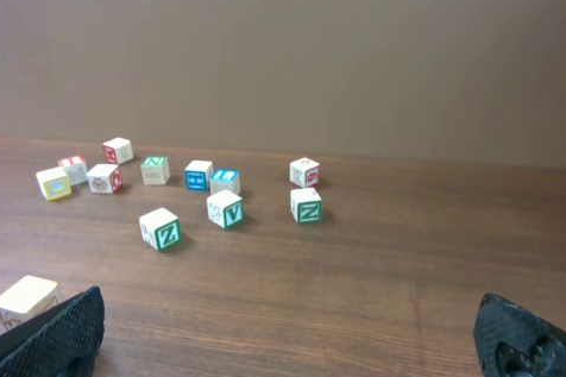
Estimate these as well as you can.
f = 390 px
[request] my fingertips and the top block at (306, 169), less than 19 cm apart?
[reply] no
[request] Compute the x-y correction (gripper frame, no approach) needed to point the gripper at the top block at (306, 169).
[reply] right: 1.9 cm, down: 14.5 cm
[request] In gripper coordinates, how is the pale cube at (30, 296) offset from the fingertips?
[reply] left: 18.7 cm, down: 12.5 cm, forward: 13.9 cm
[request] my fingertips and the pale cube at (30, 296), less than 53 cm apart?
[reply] yes
